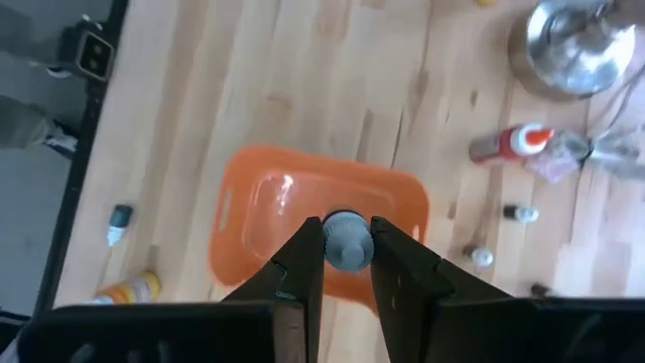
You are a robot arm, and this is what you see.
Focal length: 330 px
viewer distance to the small food coloring bottle at pixel <346, 242> (cm)	9.4
viewer distance to the surface at <359, 263> (cm)	9.4
viewer distance to the surface at <571, 223> (cm)	39.8
viewer distance to the surface at <563, 170> (cm)	36.6
viewer distance to the surface at <582, 34> (cm)	35.0
viewer distance to the surface at <208, 166> (cm)	39.9
true distance the small food coloring bottle at pixel <346, 242> to the surface at <571, 223> (cm)	42.9
the surface at <94, 123> range from camera (cm)	39.9
